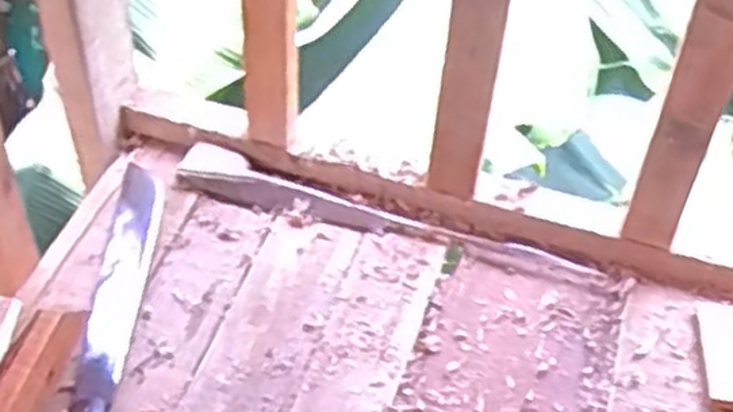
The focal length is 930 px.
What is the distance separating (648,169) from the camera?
34.30 inches

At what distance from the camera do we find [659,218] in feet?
2.909

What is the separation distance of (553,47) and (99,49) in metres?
0.986

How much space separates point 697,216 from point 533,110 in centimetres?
45.3

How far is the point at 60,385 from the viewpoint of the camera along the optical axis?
797 mm

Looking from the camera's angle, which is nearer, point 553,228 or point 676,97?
point 676,97

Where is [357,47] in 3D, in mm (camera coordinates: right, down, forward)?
(-16, -289, 1716)

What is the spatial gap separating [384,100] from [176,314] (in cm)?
101.0

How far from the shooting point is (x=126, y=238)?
927mm

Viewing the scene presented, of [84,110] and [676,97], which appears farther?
[84,110]

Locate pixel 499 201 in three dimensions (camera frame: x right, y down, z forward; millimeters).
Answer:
(135, -4, 940)

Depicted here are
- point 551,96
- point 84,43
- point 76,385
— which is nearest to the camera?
point 76,385

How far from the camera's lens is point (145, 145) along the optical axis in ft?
3.353

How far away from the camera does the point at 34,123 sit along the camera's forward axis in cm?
187.1

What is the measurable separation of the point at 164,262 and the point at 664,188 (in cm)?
48.7

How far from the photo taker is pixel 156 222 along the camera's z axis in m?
0.944

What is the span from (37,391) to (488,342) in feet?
1.301

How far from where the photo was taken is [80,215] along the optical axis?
3.145 feet

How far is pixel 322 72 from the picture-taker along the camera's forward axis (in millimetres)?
1699

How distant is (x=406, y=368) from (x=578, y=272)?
0.216m

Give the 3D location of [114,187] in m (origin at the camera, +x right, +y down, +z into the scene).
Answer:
(-0.264, -0.019, 0.981)

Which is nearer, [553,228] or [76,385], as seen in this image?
[76,385]

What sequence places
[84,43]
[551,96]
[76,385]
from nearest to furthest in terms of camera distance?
1. [76,385]
2. [84,43]
3. [551,96]
